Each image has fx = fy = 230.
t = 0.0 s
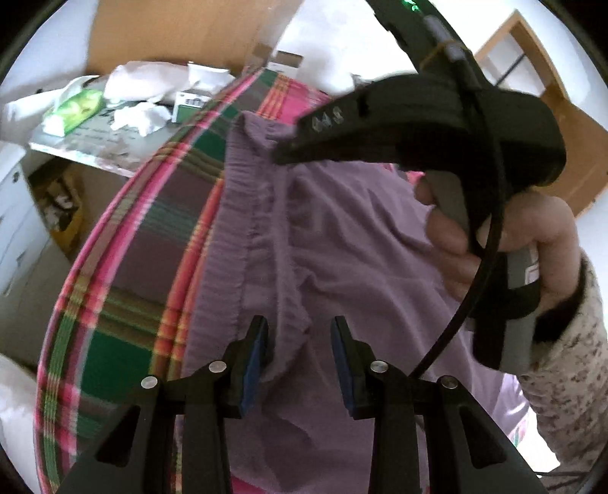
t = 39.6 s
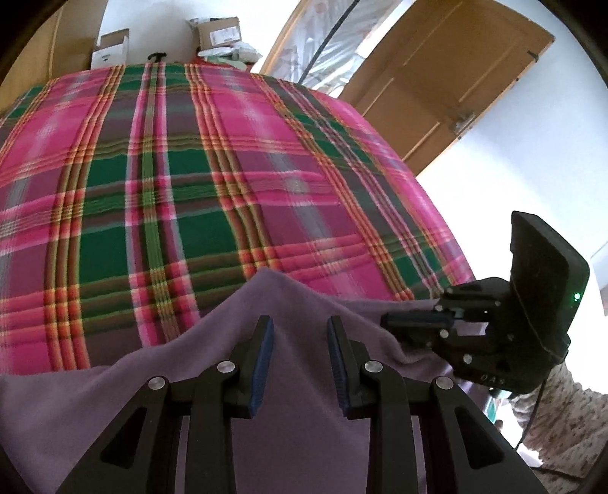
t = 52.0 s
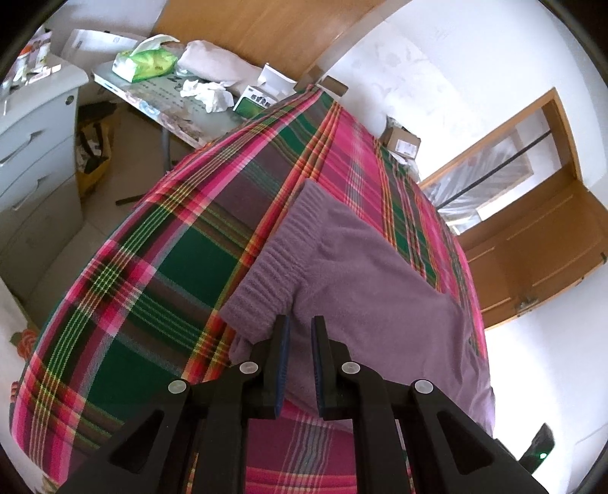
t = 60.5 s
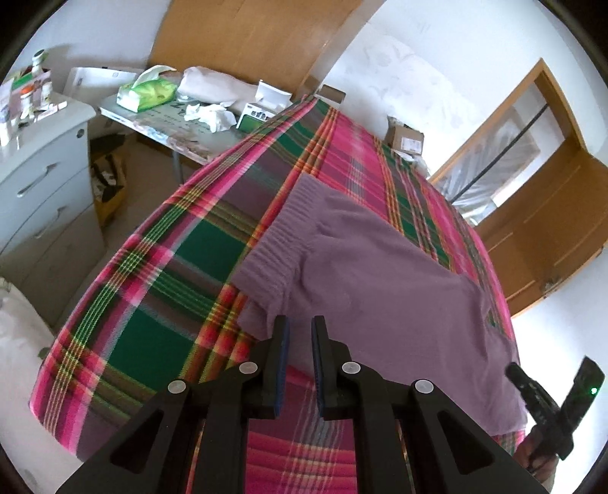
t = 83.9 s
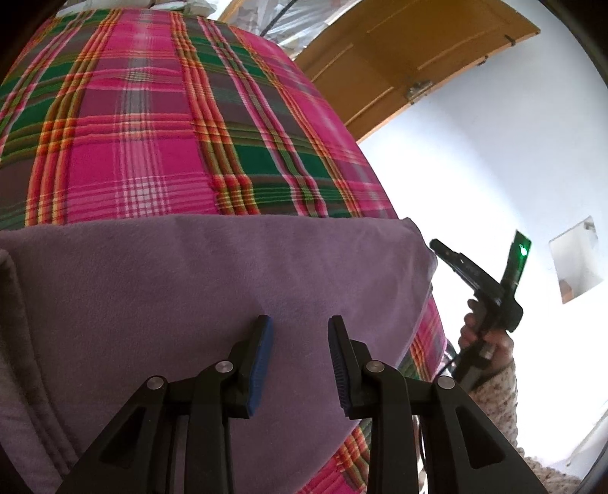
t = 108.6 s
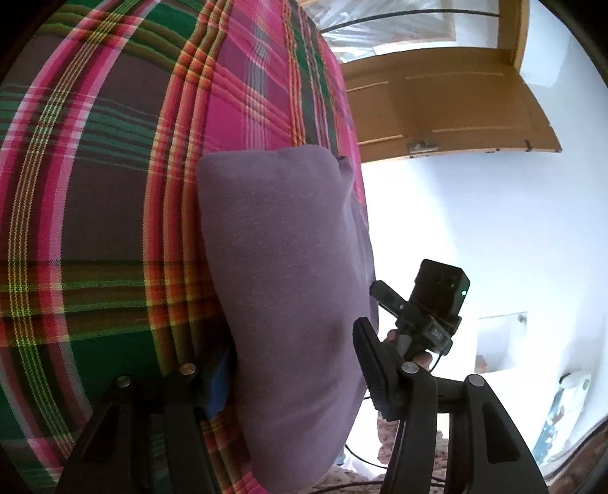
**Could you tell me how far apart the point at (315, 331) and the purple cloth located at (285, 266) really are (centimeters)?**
Close to 4 cm.

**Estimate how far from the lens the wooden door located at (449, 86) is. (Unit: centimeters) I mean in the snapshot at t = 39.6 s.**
Estimated at 87 cm.

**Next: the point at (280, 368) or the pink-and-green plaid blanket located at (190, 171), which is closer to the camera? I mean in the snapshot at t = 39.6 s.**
Pretty sure it's the point at (280, 368).

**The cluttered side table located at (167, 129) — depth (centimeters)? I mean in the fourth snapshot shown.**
Its depth is about 37 cm.

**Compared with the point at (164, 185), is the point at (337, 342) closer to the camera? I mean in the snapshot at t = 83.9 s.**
yep

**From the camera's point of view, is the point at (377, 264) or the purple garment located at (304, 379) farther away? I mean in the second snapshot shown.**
Farther: the point at (377, 264)

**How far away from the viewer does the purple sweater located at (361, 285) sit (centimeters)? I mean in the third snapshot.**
17 cm or so.

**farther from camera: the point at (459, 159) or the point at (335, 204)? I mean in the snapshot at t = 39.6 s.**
That's the point at (459, 159).

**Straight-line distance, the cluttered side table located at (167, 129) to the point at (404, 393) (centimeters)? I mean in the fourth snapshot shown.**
That's roughly 54 cm.

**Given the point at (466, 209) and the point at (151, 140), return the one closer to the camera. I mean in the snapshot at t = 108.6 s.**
The point at (151, 140) is in front.

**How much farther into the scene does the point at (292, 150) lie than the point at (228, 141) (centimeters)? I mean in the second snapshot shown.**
That's about 4 cm.

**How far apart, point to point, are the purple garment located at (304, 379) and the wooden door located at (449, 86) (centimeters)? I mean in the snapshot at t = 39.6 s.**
Looks like 155 cm.

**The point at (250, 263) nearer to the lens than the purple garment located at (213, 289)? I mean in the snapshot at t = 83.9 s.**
nope

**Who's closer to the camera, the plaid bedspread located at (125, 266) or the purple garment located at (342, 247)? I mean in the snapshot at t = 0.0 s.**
It looks like the plaid bedspread is nearer.

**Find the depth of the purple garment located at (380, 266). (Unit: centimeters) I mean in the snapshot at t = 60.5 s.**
It's 21 cm away.

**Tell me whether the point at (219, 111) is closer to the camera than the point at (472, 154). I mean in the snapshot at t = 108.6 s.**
yep

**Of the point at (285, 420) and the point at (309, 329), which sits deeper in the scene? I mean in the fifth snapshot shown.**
The point at (309, 329) is farther.

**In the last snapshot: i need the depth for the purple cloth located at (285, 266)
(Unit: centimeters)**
The purple cloth located at (285, 266) sits about 10 cm away.

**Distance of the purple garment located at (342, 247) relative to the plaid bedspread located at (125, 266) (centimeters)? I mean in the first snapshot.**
Straight line: 16 cm.

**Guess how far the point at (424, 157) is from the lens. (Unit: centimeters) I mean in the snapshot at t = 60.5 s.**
The point at (424, 157) sits about 129 cm away.

